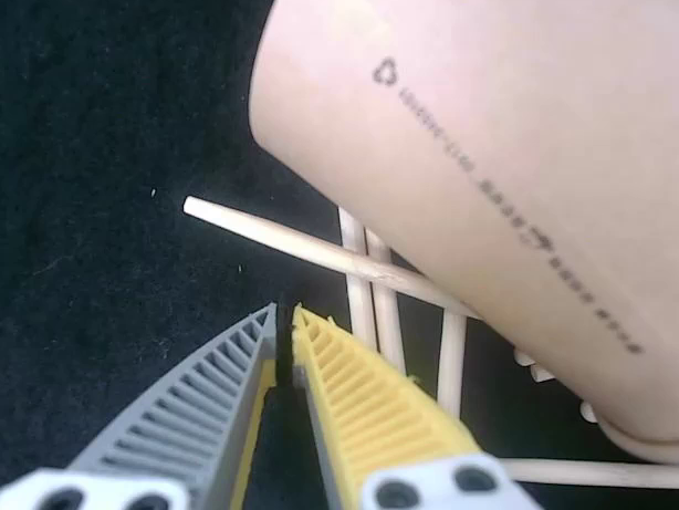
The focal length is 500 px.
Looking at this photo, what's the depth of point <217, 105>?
13.8 cm
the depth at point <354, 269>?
12.0 cm
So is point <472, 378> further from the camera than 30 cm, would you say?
nope
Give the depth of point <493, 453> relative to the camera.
13.3 cm
